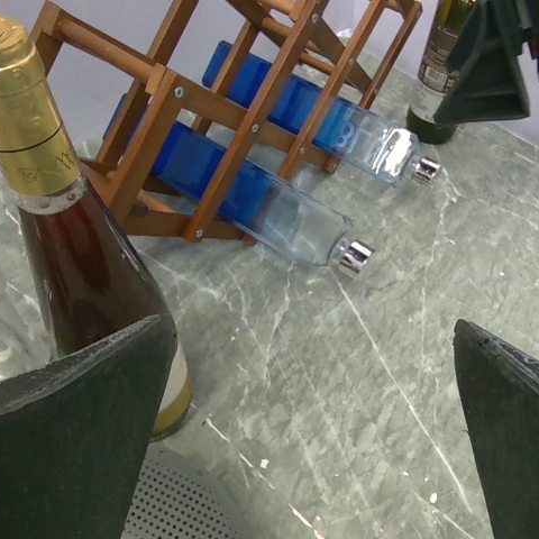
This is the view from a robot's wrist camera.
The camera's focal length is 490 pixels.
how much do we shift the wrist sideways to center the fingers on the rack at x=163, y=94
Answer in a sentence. To line the gripper up with the rack, it needs to move 106mm left.
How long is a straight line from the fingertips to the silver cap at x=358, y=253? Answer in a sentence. The distance separating the silver cap at x=358, y=253 from the fingertips is 295mm.
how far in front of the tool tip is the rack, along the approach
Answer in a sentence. In the pointing direction, the distance still to close between the jaws and the rack is 206mm.
